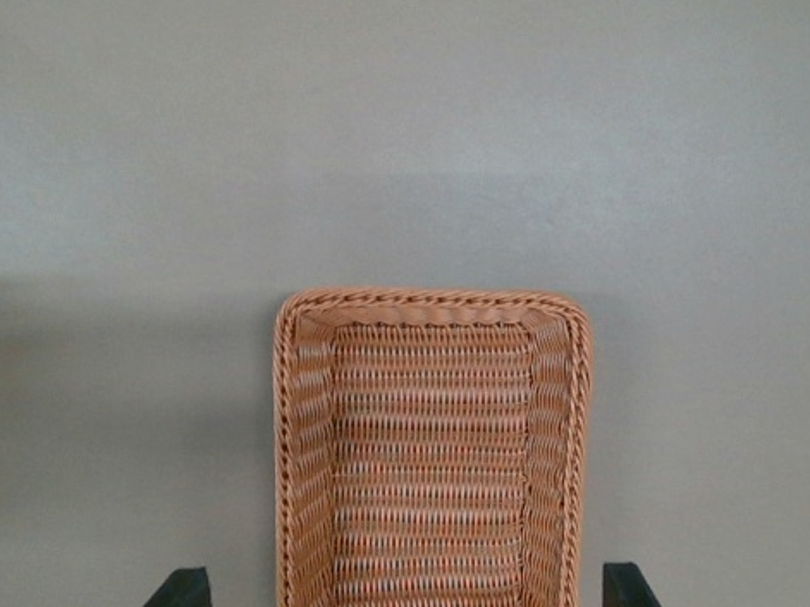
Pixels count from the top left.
By how much should the gripper move forward to bring its tips level with the basket seen at (434, 408)? Round it. Reply in plain English.
Approximately 16 inches.
